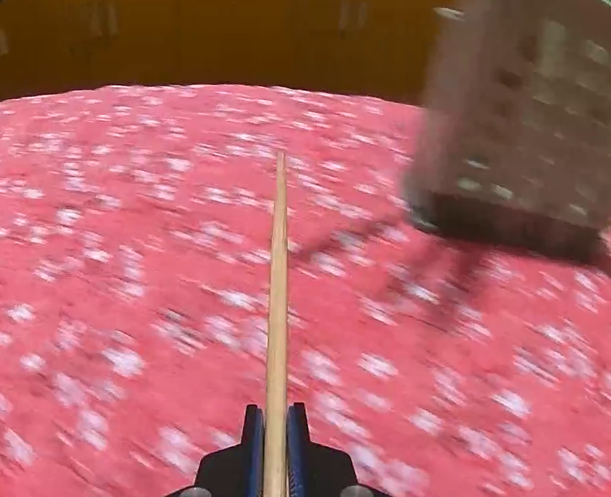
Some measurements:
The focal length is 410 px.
Between the spot at [601, 294] and the spot at [320, 52], what's closest to the camera?
A) the spot at [601, 294]
B) the spot at [320, 52]
A

What's the camera's distance to the spot at [230, 436]?
A) 118 millimeters
B) 187 millimeters
C) 47 millimeters
D) 75 millimeters
A

How far is the red floral tablecloth located at [9, 314] from me, looking through this camera?
A) 139 millimeters
B) 99 millimeters
A

Report the point-to-point distance between the spot at [539, 443] and the red floral tablecloth located at [9, 314].
A) 141 millimeters
B) 90 millimeters
C) 221 millimeters
C

